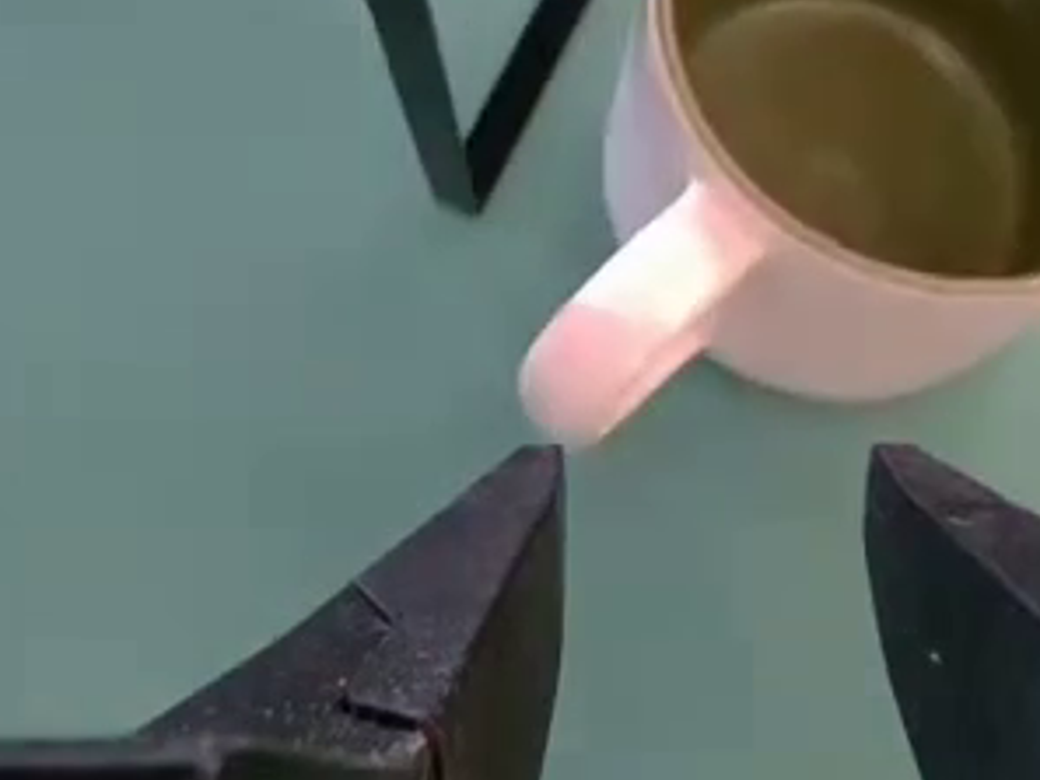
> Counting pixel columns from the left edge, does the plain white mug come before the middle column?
no
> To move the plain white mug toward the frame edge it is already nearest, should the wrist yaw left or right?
left
